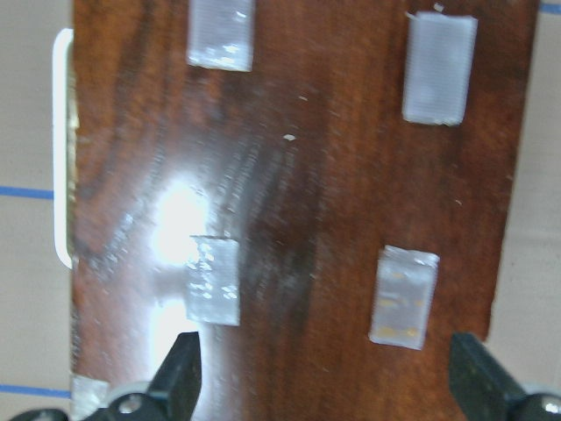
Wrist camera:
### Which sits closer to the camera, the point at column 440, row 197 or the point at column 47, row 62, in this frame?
The point at column 440, row 197.

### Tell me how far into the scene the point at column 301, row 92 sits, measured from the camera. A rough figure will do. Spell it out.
Twenty-three centimetres.

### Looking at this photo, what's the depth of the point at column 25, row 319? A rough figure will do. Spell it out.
Forty-six centimetres.

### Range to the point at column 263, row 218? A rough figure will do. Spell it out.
Twenty-four centimetres.

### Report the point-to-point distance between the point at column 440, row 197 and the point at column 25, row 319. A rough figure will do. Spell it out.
Forty-six centimetres.

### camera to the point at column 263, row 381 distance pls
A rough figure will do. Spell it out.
Twenty-five centimetres.

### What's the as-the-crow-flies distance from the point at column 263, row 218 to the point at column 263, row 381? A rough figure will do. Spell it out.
Ten centimetres.

